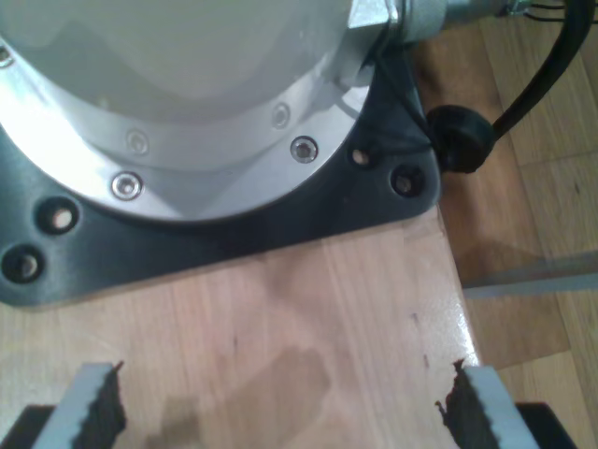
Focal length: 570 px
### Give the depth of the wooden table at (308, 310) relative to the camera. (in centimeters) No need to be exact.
Approximately 19 cm

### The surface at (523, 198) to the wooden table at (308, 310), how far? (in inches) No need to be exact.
Approximately 37 in

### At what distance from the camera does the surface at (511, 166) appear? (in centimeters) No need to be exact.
Approximately 105 cm

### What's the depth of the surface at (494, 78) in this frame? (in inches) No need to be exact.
Approximately 42 in

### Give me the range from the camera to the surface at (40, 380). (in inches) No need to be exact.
Approximately 7 in

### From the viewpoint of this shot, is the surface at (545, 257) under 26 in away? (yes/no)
No

